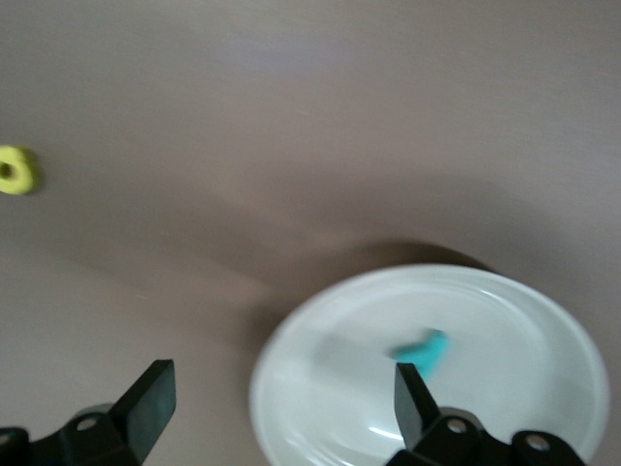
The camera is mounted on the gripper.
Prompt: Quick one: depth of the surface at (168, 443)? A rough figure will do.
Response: 27cm.

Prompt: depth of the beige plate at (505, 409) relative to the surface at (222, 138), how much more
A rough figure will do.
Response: 4cm.

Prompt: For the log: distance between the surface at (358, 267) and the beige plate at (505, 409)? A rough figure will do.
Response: 13cm.

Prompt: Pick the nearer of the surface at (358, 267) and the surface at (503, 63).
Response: The surface at (503, 63).

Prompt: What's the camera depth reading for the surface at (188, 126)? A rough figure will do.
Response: 20cm.

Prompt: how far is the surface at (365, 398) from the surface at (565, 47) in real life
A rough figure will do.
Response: 22cm.

